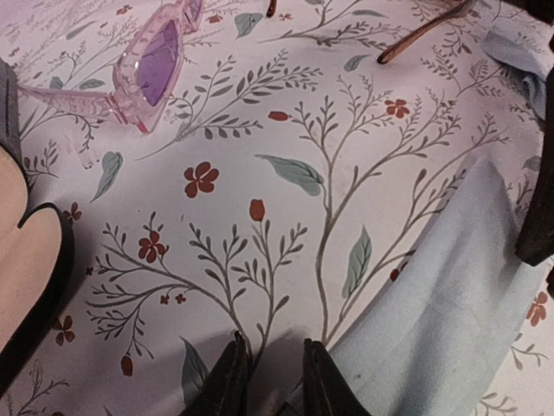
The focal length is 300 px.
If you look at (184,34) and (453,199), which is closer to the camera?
(453,199)

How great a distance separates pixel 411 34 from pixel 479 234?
0.12 m

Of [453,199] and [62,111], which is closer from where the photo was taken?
[453,199]

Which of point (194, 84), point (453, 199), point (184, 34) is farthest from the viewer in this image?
point (184, 34)

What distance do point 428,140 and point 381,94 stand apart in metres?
0.04

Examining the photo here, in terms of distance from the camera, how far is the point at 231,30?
0.17 meters

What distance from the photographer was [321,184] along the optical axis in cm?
12.2

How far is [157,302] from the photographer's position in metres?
0.10

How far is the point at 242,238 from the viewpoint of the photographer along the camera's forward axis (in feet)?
0.38

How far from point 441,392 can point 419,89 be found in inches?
5.92

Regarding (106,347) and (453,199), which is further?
(453,199)

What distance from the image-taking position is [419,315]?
0.10m

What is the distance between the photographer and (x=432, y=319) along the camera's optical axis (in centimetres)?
9.8

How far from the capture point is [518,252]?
9.1 cm

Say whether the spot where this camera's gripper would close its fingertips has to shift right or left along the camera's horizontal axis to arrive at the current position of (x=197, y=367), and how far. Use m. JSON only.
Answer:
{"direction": "left", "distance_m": 0.028}

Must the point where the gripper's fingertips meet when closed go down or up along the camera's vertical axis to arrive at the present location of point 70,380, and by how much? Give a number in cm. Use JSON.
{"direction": "down", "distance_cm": 2.4}

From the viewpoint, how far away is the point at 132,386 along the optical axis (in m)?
0.09

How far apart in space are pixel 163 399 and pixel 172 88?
149 mm

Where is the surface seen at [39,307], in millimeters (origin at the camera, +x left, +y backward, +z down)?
(78, -72, 34)

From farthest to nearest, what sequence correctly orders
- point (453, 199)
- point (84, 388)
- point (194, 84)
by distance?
point (194, 84)
point (453, 199)
point (84, 388)

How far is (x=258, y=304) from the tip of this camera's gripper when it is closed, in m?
0.02

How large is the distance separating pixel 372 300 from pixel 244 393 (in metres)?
0.06

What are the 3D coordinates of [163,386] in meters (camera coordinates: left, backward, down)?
(0.042, -0.091, 0.068)

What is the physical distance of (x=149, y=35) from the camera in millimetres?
108

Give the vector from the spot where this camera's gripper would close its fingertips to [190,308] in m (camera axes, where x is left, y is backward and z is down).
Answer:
(0.032, -0.010, -0.013)

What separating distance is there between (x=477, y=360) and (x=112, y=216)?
16.9 centimetres

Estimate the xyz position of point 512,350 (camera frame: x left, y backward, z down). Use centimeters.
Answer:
(-10.3, -8.9, 6.4)
